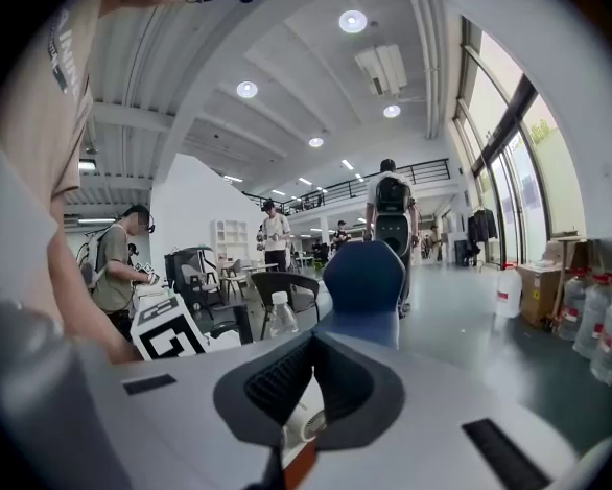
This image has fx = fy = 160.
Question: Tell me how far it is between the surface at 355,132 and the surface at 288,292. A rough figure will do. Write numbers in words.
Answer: Seven hundred thirty-four centimetres.

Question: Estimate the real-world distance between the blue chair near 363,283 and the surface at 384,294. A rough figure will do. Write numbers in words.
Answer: Twelve centimetres.

